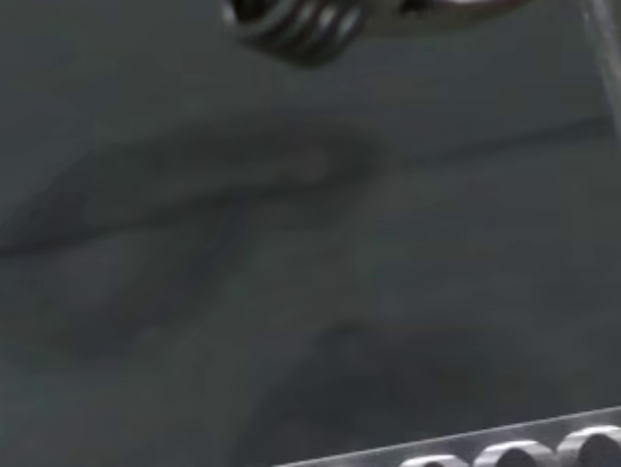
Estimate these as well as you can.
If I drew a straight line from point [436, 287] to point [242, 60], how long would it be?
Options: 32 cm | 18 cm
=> 18 cm
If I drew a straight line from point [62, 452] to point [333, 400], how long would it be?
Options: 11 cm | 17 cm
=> 11 cm
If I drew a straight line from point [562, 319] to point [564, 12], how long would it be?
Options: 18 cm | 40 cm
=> 18 cm
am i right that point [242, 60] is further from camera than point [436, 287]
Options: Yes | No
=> Yes
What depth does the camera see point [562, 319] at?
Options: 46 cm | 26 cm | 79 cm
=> 46 cm
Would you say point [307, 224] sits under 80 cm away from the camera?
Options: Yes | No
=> Yes
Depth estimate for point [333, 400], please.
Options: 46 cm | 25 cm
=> 46 cm
